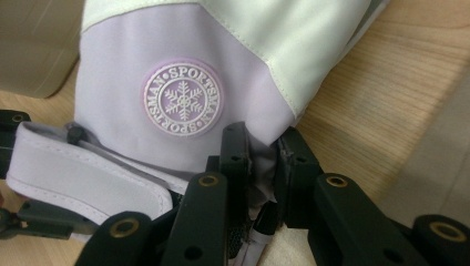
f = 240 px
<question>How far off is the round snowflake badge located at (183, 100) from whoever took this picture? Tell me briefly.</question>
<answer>The round snowflake badge located at (183, 100) has a depth from the camera of 8.9cm.</answer>
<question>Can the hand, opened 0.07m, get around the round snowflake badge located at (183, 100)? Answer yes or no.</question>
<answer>Yes.</answer>
